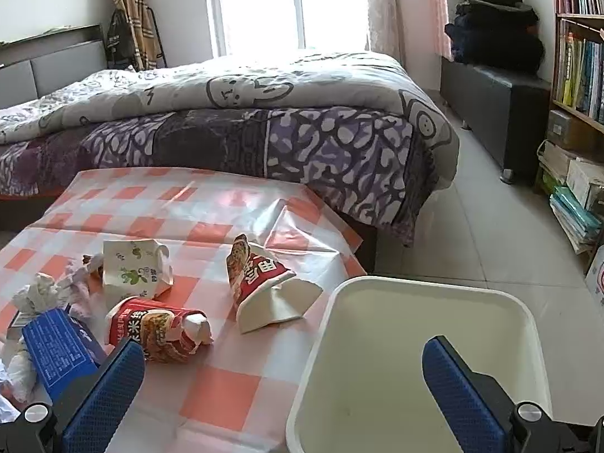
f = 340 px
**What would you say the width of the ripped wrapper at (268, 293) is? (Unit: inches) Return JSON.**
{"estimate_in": 3.4}

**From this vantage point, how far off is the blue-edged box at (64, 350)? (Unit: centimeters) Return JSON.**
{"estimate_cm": 26.6}

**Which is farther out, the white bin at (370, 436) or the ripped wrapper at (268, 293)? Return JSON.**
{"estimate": "white bin"}

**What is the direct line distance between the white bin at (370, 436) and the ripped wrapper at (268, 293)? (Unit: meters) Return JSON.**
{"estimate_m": 0.265}

